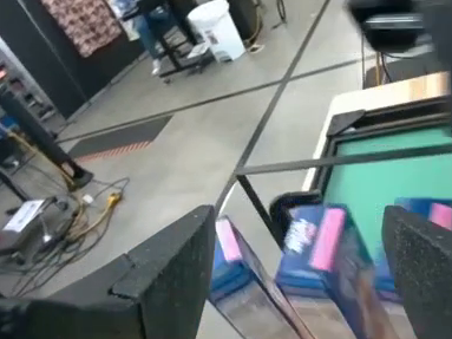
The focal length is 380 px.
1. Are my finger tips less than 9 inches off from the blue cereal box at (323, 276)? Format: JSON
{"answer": true}
